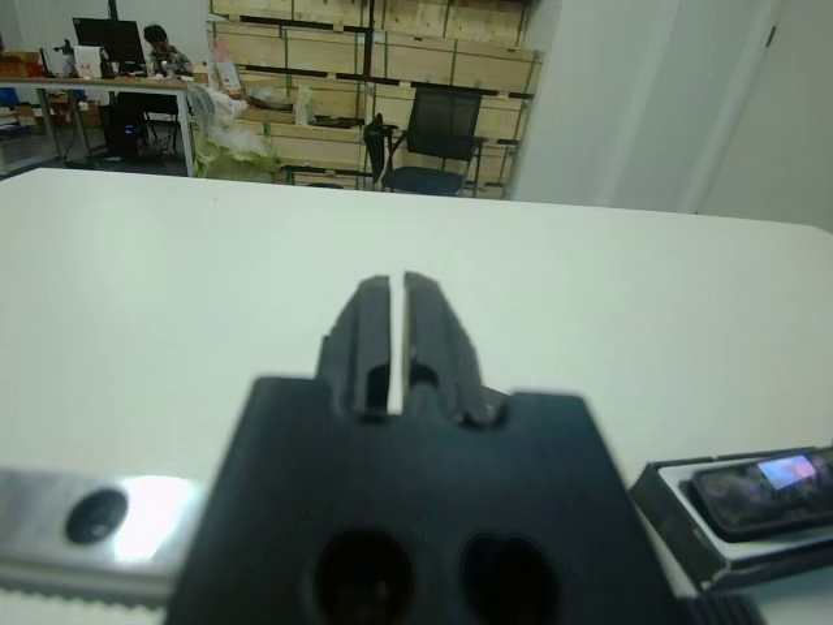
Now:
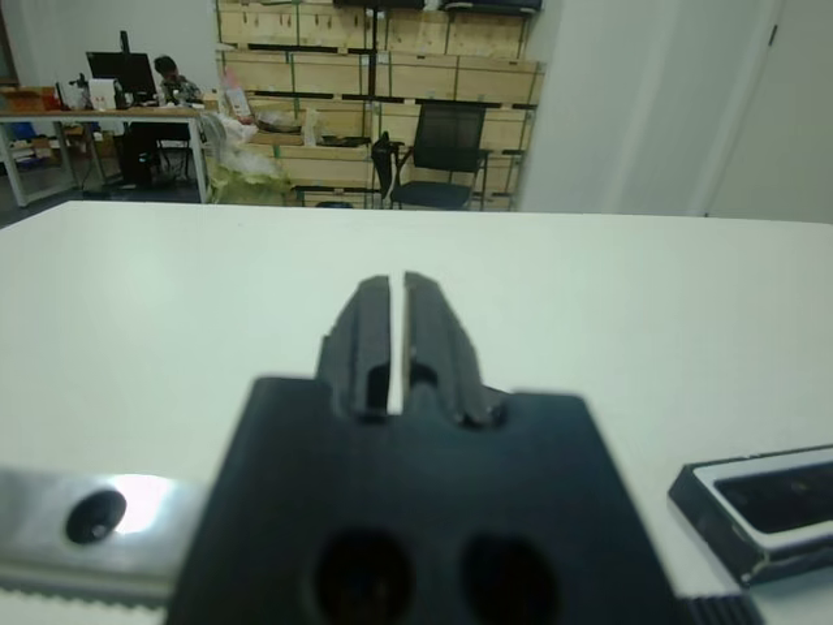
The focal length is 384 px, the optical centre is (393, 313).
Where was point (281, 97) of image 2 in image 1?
[273, 72]
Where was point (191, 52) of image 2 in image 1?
[182, 22]
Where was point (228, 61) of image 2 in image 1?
[219, 33]
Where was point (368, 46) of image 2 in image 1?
[365, 24]
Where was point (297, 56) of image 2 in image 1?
[291, 31]
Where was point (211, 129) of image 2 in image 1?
[199, 102]
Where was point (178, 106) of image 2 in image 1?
[167, 77]
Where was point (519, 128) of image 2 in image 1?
[515, 117]
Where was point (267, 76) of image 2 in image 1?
[259, 50]
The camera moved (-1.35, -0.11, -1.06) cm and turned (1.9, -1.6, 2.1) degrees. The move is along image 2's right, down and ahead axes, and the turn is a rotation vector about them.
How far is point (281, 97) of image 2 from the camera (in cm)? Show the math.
Match in image 1: (273, 72)
Lens distortion: small
Without the rotation = (273, 72) rotated by (-1.9, 1.6, -2.1) degrees = (279, 96)
Disparity in x = 279 - 281 = -2 px, too small to triangulate
Depth by eye ≈ 266.9 cm
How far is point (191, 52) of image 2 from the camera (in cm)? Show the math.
Match in image 1: (182, 22)
Lens distortion: small
Without the rotation = (182, 22) rotated by (-1.9, 1.6, -2.1) degrees = (191, 53)
Disparity in y = 53 - 52 = 1 px, too small to triangulate
Depth by eye ≈ 313.7 cm
